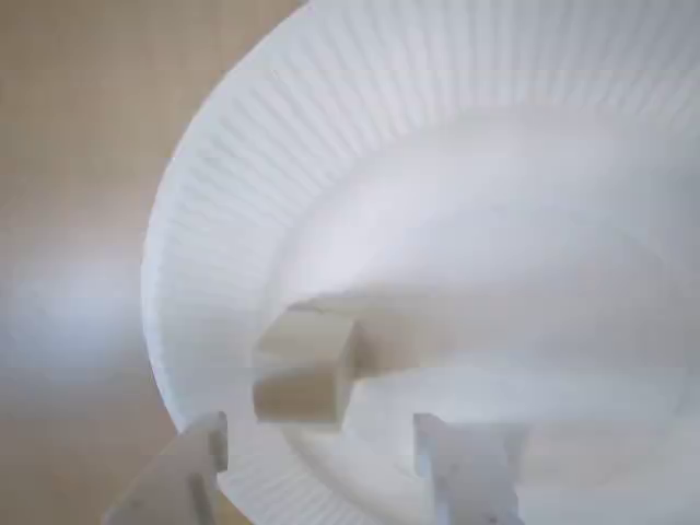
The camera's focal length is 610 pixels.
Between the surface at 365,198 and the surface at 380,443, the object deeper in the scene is the surface at 380,443.
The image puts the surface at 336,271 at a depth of 0.13 m.
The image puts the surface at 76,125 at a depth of 0.15 m.
